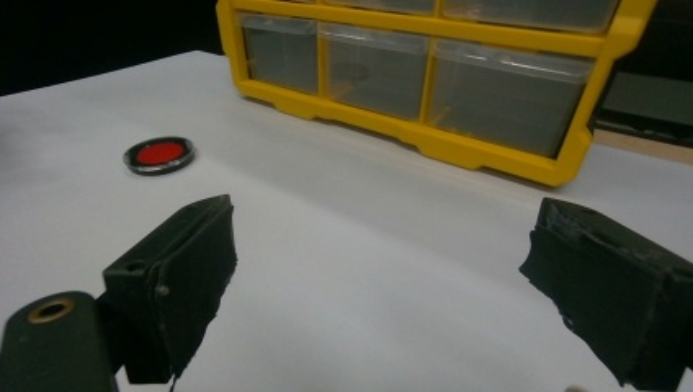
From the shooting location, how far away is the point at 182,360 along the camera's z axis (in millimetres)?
69

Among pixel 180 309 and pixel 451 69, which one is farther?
pixel 451 69

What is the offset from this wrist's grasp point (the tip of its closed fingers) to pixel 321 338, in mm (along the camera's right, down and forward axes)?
(-22, 70, 77)

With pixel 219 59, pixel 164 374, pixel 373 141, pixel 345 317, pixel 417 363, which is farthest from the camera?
pixel 219 59

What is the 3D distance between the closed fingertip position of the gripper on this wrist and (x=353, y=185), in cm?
19.3

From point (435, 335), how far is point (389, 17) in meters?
0.258

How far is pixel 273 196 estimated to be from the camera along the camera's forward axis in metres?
0.291

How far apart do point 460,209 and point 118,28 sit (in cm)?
78.7

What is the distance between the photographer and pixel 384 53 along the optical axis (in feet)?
1.077

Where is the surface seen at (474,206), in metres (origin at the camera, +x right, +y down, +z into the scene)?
(0.102, 0.009, 0.282)

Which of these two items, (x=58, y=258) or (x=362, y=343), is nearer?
(x=362, y=343)

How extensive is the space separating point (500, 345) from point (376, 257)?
0.290ft

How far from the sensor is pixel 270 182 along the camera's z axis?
0.308 meters

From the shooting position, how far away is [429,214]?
0.899ft

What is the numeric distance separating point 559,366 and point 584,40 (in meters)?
0.208

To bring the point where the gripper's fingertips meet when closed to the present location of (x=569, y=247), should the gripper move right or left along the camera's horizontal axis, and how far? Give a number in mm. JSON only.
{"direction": "right", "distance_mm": 42}

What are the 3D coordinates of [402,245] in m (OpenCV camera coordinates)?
(0.039, 0.035, 0.246)

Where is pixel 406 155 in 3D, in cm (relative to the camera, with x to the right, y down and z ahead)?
(5.9, -3.8, 34.7)

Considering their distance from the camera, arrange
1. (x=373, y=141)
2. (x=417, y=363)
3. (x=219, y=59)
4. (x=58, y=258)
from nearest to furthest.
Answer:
(x=417, y=363) → (x=58, y=258) → (x=373, y=141) → (x=219, y=59)

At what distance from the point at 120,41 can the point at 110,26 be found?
30 mm

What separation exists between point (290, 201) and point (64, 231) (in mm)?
162

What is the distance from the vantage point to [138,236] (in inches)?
9.90

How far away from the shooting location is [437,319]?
0.652 ft

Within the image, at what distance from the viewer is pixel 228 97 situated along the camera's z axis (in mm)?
472

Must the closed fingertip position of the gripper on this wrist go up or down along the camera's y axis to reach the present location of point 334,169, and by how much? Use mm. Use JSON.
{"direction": "up", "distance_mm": 31}

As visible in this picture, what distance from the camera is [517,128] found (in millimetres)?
297

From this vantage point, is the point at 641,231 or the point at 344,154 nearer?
the point at 641,231
